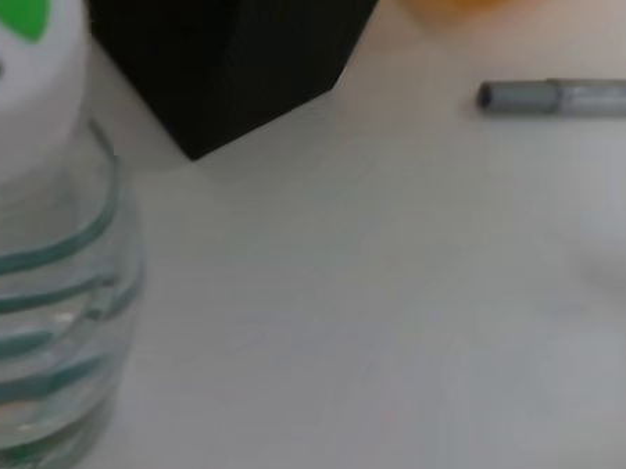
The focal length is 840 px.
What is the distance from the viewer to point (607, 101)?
352 mm

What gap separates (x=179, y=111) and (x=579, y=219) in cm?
16.0

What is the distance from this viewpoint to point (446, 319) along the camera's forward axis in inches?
11.69

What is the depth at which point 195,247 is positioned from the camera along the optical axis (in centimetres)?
28.2

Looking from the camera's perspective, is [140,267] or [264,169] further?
[264,169]

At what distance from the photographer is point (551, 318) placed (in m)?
0.309

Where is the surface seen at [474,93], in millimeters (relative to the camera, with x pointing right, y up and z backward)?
(66, 58, -348)

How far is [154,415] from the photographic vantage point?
25.4 cm

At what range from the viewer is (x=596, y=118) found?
0.360 meters

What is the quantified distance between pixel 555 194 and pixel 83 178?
0.244 m

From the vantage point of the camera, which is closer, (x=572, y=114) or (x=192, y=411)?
(x=192, y=411)

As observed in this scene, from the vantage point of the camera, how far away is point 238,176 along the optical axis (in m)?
0.299

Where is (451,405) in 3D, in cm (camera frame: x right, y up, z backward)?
(4.6, -5.7, -28.3)

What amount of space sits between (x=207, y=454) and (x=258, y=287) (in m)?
0.057

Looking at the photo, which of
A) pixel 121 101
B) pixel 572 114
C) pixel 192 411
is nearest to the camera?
pixel 192 411

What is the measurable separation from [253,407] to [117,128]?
108mm

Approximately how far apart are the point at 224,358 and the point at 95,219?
14.0 centimetres

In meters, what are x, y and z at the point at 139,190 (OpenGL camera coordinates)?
(-0.059, 0.015, -0.285)

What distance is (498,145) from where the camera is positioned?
0.340 meters

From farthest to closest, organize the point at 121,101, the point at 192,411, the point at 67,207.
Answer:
the point at 121,101
the point at 192,411
the point at 67,207

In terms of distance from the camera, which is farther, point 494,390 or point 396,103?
point 396,103

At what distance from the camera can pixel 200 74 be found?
25.9 cm

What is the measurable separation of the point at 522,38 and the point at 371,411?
7.34 inches
